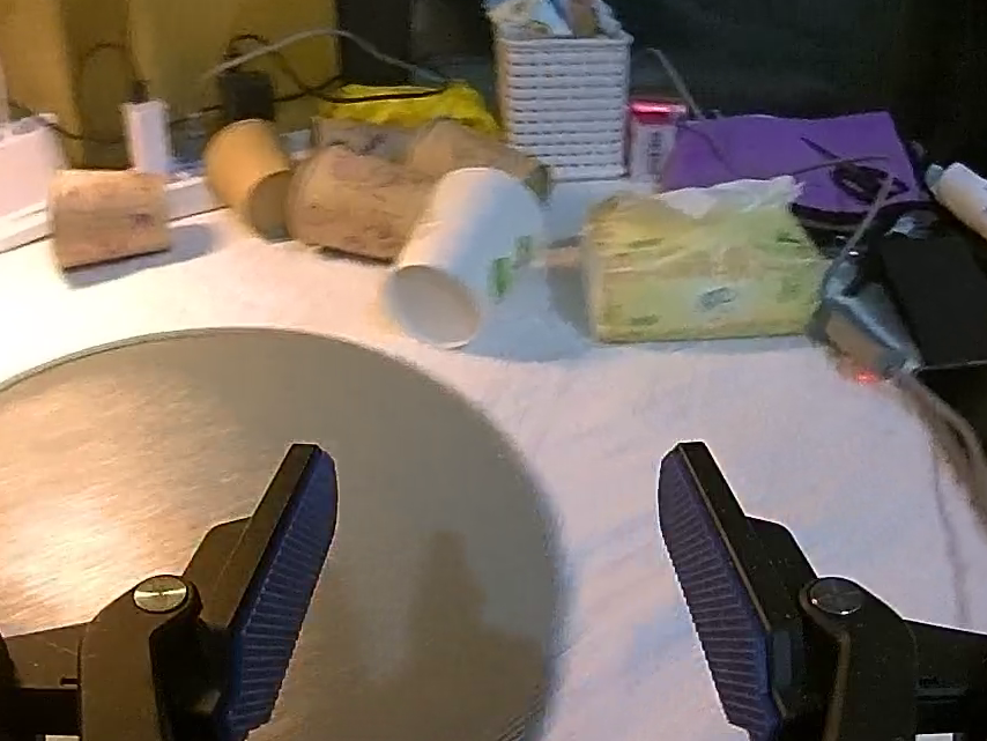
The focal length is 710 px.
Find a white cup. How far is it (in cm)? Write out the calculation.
Position in the image: (477, 236)
Edges: (423, 340), (508, 175)
Span in the image = √((508 − 423)² + (340 − 175)²) = 186 px
Physical span ≈ 10.1 cm
Distance from the camera = focal length × physical span / span in the image = 710 × 10.1 / 186 = 38.6 cm
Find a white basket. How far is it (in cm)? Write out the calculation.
Position in the image: (561, 84)
Edges: (501, 107), (627, 106)
Span in the image = √((627 − 501)² + (107 − 106)²) = 126 px
Physical span ≈ 9.9 cm
Distance from the camera = focal length × physical span / span in the image = 710 × 9.9 / 126 = 55.8 cm
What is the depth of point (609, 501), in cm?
27.0
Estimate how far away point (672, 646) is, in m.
0.208
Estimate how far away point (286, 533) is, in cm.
9.2
